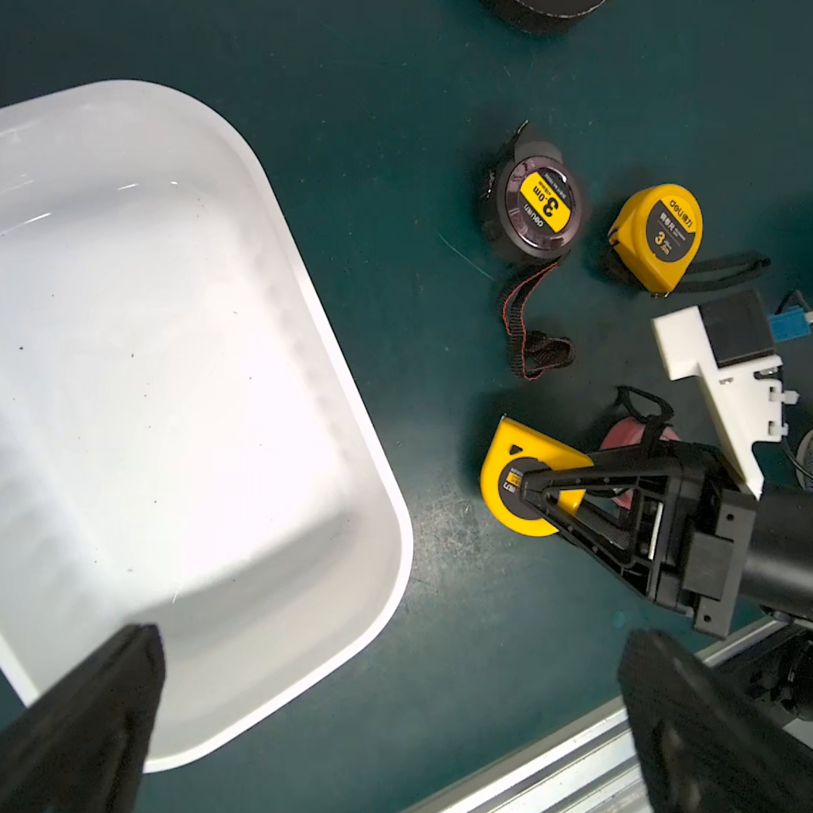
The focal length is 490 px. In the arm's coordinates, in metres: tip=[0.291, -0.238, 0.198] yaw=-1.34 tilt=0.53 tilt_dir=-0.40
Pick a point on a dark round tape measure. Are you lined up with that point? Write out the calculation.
Dark round tape measure: at (529, 197)
Where the gripper would land: (287, 464)
Offset right in the picture ≈ 0.130 m
Offset up in the picture ≈ 0.136 m
Picture right, in the arm's axes = (cos(yaw), sin(yaw)) = (cos(-1.34), sin(-1.34)) = (0.229, -0.973)
Picture up, in the arm's axes = (-sin(yaw), cos(yaw)) = (0.973, 0.229)
Move = offset right × picture right + offset up × picture up = 0.130 × (0.229, -0.973) + 0.136 × (0.973, 0.229) = (0.162, -0.095) m
New position = tip + move = (0.291, -0.238) + (0.162, -0.095) = (0.453, -0.333) m
Length of the move = √(0.162² + (-0.095)²) = 0.188 m
Lined up (within 0.02 m)? 0.188 ≥ 0.02, so no
